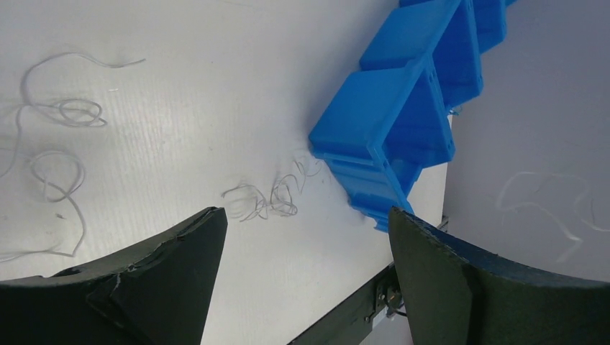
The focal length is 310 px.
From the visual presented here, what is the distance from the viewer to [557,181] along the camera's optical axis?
0.770 meters

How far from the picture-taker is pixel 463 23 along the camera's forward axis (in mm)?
469

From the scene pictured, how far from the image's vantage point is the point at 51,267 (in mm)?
241

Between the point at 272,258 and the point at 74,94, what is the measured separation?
28.5 centimetres

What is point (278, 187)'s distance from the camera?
0.400 meters

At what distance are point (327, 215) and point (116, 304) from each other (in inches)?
16.98

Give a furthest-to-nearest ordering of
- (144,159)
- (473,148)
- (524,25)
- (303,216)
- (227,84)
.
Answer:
(473,148) > (524,25) > (303,216) > (227,84) > (144,159)

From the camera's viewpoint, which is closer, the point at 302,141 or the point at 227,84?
the point at 227,84

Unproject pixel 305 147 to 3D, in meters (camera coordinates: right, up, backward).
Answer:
(-0.007, 0.038, -0.424)

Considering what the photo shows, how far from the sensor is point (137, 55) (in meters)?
0.255

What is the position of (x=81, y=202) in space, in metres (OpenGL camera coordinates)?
(-0.186, -0.022, -0.246)

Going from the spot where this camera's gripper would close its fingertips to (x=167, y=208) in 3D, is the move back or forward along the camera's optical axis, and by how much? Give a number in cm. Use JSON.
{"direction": "forward", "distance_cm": 15.0}

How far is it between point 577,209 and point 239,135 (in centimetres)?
86.2

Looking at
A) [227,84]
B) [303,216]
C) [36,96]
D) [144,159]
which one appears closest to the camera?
[36,96]

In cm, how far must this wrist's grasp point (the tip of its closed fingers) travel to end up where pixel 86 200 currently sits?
20.7

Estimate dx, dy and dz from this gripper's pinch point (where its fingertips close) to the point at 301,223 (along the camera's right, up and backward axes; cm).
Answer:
(-1.1, -5.2, -29.8)

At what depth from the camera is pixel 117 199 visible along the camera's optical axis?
0.265m

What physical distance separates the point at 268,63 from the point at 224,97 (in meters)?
0.071

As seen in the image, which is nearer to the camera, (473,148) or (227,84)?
(227,84)

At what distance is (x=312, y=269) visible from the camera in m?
0.483

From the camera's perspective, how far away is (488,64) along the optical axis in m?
0.805

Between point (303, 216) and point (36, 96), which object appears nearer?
point (36, 96)

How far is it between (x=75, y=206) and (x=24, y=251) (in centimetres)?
4.4

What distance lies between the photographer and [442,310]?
0.287 ft

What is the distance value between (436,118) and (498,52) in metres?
0.502

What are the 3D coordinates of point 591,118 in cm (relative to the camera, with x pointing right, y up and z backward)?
(64.7, 13.2, -69.8)

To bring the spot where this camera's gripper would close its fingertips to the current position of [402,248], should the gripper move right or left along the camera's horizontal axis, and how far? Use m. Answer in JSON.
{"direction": "right", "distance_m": 0.039}
